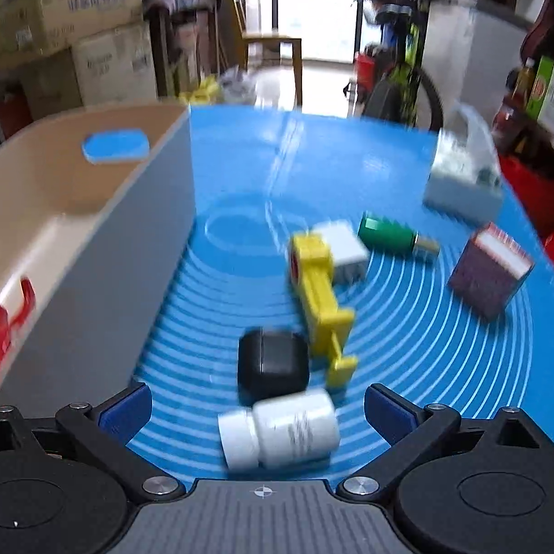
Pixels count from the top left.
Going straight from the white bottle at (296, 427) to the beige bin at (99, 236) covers five inches.
